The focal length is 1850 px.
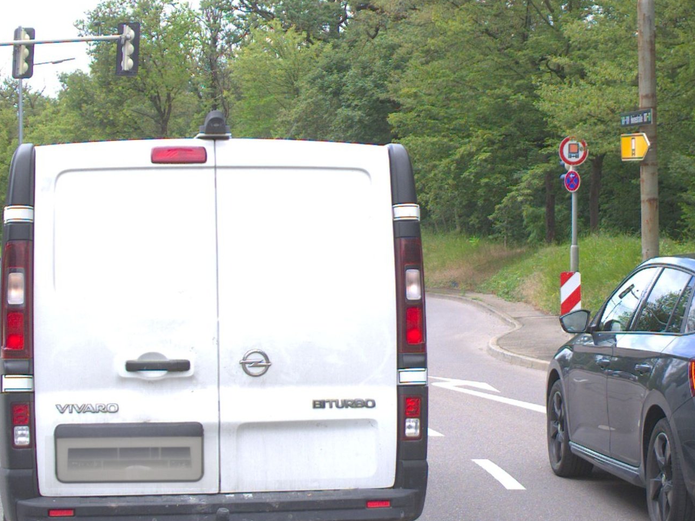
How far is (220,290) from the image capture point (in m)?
7.43

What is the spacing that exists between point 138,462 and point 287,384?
2.20 feet

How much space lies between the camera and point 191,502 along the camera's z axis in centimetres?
740

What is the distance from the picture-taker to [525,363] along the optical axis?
23.5 meters

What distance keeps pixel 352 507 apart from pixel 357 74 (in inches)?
2877

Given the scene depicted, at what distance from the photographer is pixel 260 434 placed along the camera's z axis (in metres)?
7.42

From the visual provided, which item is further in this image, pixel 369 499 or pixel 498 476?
pixel 498 476

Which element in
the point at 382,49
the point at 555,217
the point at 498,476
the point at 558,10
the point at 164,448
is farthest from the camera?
the point at 382,49

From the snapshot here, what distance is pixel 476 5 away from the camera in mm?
56005

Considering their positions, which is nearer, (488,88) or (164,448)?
(164,448)

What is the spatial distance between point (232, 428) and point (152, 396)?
34 cm

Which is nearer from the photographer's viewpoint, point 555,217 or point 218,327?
point 218,327

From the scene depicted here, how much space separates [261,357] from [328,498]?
628 millimetres

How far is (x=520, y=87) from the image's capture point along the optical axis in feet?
180

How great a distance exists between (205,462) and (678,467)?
292cm

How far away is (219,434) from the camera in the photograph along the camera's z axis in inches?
292

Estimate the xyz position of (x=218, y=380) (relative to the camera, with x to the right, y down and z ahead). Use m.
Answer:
(-0.51, 0.48, 7.40)

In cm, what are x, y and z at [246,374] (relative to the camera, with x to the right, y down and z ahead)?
(-41, 46, 743)

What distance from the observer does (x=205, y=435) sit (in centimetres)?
756

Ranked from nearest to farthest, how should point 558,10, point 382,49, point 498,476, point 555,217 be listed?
point 498,476 → point 558,10 → point 555,217 → point 382,49

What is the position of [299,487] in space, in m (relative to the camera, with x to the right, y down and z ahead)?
(-0.19, 0.91, 7.45)

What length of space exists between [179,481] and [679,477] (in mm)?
2933

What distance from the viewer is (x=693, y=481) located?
29.4 feet
